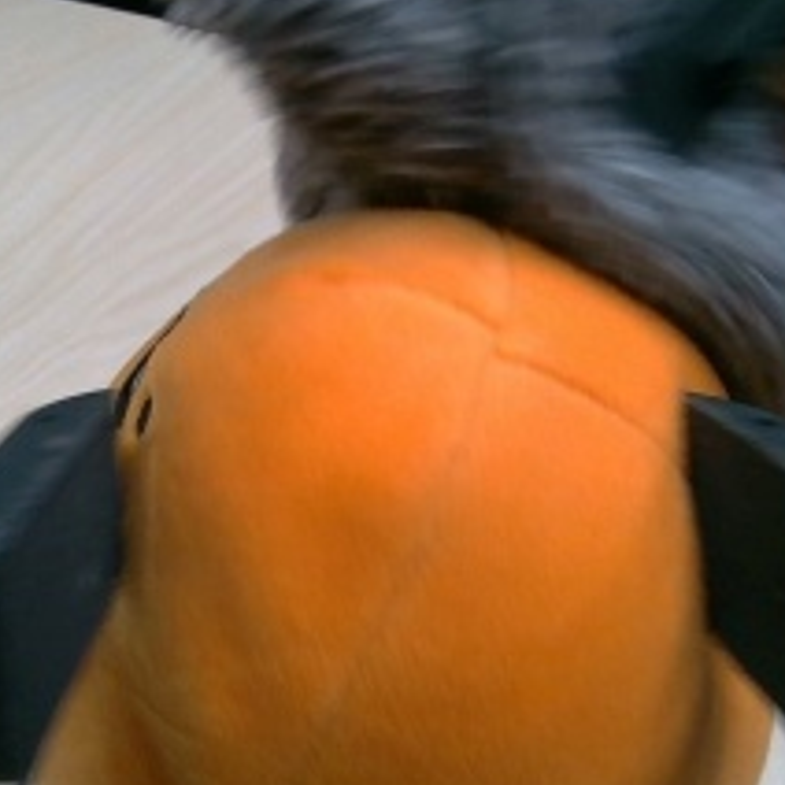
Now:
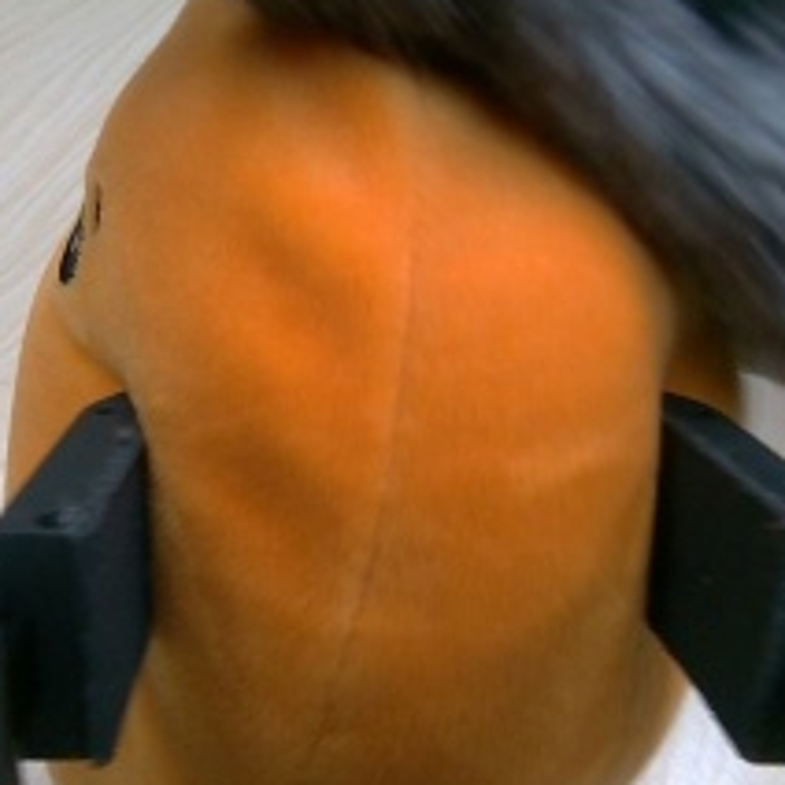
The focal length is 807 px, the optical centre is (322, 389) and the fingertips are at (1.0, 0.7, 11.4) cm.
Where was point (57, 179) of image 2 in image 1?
[73, 217]
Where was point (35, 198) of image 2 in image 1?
[52, 233]
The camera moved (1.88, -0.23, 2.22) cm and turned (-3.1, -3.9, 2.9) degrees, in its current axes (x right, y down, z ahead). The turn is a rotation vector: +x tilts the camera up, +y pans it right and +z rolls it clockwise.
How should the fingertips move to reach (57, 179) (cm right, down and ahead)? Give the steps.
Match in image 1: (73, 217)
Lens distortion: small
With the camera's turn undone = (73, 217) rotated by (3.1, 3.9, -2.9) degrees = (120, 186)
Parallax in x = 120 − 57 = 63 px
Pixels from centre = 120 − 322 = -202 px
Depth = (focal length × move right − pixels from centre × move ahead) ÷ parallax = (807 × 1.88 − (-202) × 2.22) ÷ 63 = (1517.16 − (-448.44)) ÷ 63 = 1965.6 ÷ 63 = 31.2 cm
Right of the camera = (x − centre x) × depth ÷ focal length = (57 − 322) × 31.2 ÷ 807 = -10.2 cm
Down from the camera = (y − centre y) × depth ÷ focal length = (179 − 389) × 31.2 ÷ 807 = -8.1 cm
From the fingertips = (right, down, depth) − fingertips = (-10.2, -8.1, 31.2) − (1.0, 0.7, 11.4) = (-11.2, -8.8, 19.8) cm
Is that point where the fingertips would close? no
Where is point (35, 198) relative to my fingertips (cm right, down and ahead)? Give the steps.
Match in image 1: (52, 233)
Lens distortion: small
With the camera's turn undone = (52, 233) rotated by (3.1, 3.9, -2.9) degrees = (101, 203)
Parallax in x = 101 − 35 = 66 px
Pixels from centre = 101 − 322 = -221 px
Depth = (focal length × move right − pixels from centre × move ahead) ÷ parallax = (807 × 1.88 − (-221) × 2.22) ÷ 66 = (1517.16 − (-490.62)) ÷ 66 = 2007.78 ÷ 66 = 30.4 cm
Right of the camera = (x − centre x) × depth ÷ focal length = (35 − 322) × 30.4 ÷ 807 = -10.8 cm
Down from the camera = (y − centre y) × depth ÷ focal length = (198 − 389) × 30.4 ÷ 807 = -7.2 cm
From the fingertips = (right, down, depth) − fingertips = (-10.8, -7.2, 30.4) − (1.0, 0.7, 11.4) = (-11.8, -7.9, 19.0) cm
Is that point where the fingertips would close? no
